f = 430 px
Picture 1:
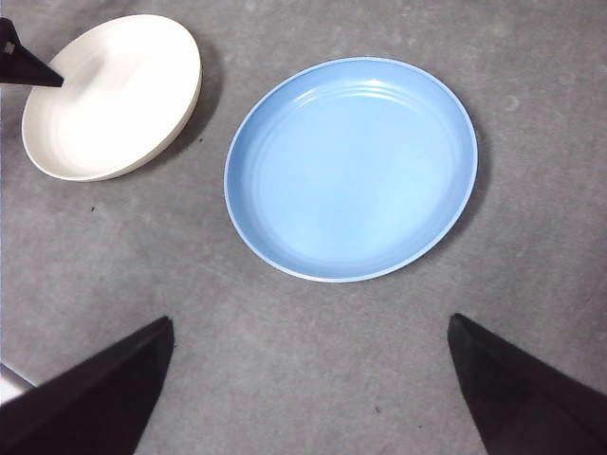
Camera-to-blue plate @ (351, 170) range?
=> ~14.0 inches
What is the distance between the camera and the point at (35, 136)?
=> ~17.1 inches
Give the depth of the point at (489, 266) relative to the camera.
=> ~12.0 inches
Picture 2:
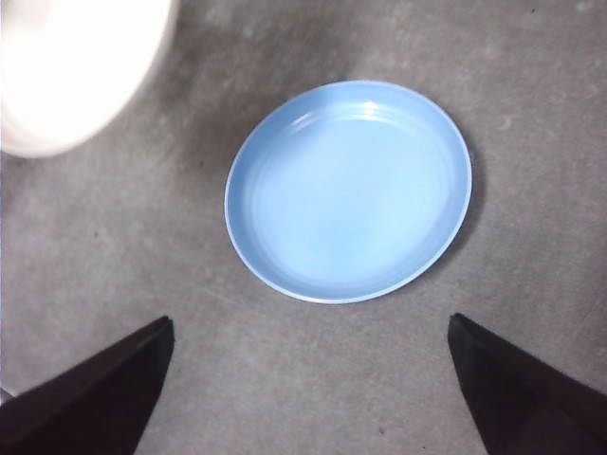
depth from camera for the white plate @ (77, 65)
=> ~12.1 inches
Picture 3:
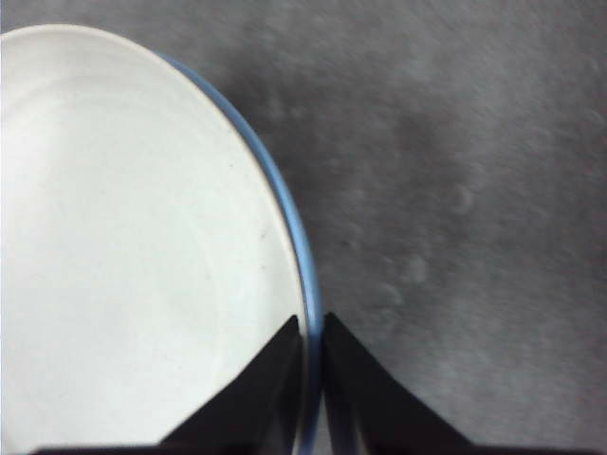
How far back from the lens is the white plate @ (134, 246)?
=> ~6.1 inches
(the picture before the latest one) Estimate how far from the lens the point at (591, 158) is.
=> ~12.9 inches
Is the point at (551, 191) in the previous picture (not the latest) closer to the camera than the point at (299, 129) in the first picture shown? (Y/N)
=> Y
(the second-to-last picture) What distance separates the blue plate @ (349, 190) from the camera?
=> ~14.2 inches
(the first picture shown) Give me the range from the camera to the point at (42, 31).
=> ~21.3 inches
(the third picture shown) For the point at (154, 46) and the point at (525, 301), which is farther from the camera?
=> the point at (154, 46)
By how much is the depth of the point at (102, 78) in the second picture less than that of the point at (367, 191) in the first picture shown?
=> 1.9 inches
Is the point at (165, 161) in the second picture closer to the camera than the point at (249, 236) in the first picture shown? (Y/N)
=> N
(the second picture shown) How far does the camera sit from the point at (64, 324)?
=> ~15.1 inches
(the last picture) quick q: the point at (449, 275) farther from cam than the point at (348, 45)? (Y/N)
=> N
